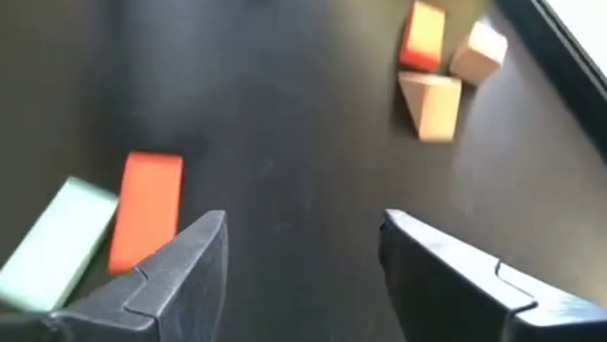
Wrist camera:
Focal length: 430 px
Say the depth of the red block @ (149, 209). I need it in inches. 8.6 in
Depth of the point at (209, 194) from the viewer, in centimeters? 25.3 cm
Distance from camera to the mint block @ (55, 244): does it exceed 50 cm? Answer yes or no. no
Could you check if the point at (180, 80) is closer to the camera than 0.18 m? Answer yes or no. no
